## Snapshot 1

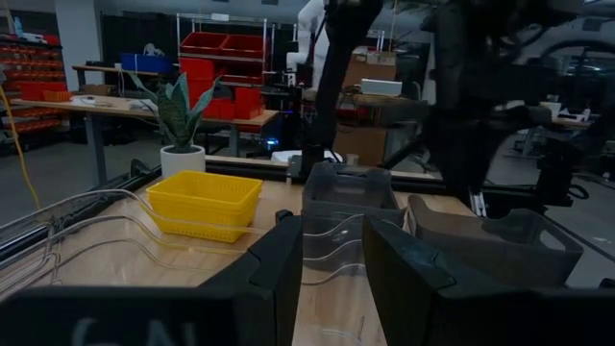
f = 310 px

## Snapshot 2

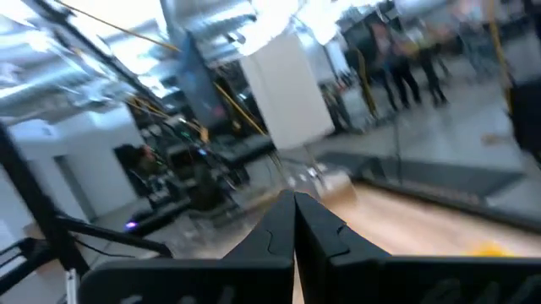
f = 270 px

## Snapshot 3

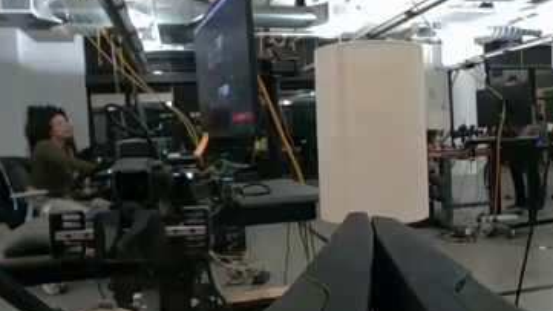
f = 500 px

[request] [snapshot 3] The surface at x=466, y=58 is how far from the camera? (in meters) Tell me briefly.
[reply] 4.58 m or so.
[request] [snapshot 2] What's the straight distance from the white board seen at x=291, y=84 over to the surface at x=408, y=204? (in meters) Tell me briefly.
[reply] About 0.35 m apart.
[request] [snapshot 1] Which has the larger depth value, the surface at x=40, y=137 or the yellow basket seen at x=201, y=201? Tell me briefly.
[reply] I'd go with the surface at x=40, y=137.
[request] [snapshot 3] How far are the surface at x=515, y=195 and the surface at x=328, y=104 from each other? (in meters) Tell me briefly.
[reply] Best guess: 3.76 m.
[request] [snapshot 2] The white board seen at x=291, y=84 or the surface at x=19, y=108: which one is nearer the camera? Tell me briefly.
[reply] The white board seen at x=291, y=84 is nearer the lens.
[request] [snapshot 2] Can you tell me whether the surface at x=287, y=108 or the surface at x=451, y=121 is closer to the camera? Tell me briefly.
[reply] It looks like the surface at x=287, y=108 is nearer.
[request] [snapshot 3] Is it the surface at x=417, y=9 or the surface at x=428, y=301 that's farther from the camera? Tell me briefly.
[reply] I think the surface at x=417, y=9.
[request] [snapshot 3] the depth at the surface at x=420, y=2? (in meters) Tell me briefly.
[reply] Estimated at 4.36 m.
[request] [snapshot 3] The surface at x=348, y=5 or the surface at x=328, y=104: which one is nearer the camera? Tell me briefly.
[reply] The surface at x=328, y=104, by the look of it.
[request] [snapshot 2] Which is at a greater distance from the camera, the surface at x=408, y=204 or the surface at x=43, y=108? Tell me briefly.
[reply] The surface at x=43, y=108, it's more distant.
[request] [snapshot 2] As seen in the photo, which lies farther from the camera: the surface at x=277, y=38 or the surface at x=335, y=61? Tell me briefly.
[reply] That would be the surface at x=335, y=61.
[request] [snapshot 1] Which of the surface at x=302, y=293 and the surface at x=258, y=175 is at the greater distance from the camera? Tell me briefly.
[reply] The surface at x=258, y=175 sits farther back.
